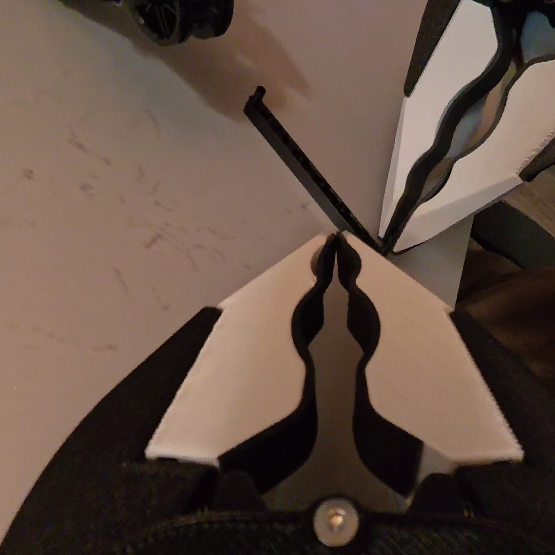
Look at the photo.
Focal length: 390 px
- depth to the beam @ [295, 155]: 0.198 meters
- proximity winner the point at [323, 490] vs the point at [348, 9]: The point at [323, 490]
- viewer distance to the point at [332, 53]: 0.251 meters
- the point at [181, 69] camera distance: 0.197 meters
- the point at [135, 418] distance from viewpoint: 0.075 meters
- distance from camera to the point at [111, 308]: 0.145 meters
